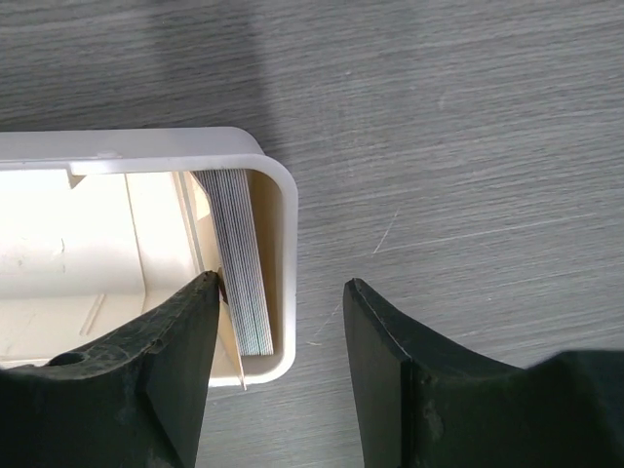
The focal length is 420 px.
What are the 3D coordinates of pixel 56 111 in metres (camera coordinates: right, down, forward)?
(-0.106, -0.051, 0.168)

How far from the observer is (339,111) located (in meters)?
0.19

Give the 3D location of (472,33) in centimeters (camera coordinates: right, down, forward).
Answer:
(6.7, -8.4, 17.9)

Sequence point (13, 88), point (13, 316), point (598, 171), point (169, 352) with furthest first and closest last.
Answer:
point (598, 171) > point (13, 316) > point (13, 88) > point (169, 352)

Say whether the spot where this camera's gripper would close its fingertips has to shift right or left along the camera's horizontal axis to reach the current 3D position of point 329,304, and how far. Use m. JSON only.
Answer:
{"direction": "right", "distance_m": 0.021}

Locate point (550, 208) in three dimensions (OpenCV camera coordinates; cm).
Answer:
(12.5, -1.4, 22.8)

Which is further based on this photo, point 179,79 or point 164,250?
point 164,250

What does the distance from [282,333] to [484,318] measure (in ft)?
0.49

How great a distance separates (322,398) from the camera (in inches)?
10.86

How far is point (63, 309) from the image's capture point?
0.643 feet

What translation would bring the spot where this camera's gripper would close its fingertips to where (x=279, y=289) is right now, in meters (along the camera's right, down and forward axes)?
(-0.001, 0.003, 0.011)

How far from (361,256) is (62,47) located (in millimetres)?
164

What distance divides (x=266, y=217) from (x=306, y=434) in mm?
203

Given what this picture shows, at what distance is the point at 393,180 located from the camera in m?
0.21

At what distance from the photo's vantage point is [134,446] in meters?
0.07

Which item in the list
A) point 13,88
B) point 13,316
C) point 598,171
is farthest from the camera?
point 598,171

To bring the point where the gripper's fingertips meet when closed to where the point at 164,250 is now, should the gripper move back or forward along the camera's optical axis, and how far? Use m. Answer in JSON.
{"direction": "forward", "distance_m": 0.055}

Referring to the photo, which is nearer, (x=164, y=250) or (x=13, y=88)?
(x=13, y=88)

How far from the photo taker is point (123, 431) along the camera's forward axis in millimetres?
61

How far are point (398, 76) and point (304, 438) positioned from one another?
241 millimetres

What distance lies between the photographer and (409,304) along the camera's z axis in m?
0.25

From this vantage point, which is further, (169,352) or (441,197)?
(441,197)

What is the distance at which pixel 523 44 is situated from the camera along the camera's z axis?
185mm

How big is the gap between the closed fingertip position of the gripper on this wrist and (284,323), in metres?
0.02

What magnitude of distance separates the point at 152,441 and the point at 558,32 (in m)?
0.21

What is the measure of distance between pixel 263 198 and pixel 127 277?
0.10 meters

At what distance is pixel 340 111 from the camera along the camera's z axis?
18.6 cm
